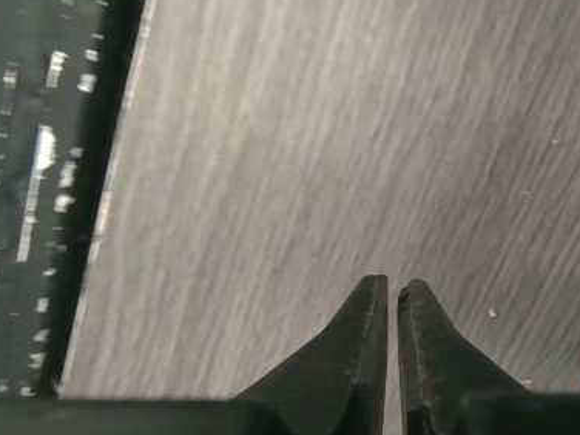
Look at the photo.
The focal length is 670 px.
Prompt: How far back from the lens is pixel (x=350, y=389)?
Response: 84 millimetres

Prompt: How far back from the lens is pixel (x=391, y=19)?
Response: 152 millimetres

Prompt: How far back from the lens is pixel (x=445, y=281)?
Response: 172 millimetres

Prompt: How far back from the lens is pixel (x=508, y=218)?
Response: 162 millimetres

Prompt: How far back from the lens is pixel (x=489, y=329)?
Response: 173 millimetres

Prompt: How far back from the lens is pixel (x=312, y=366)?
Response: 93 millimetres

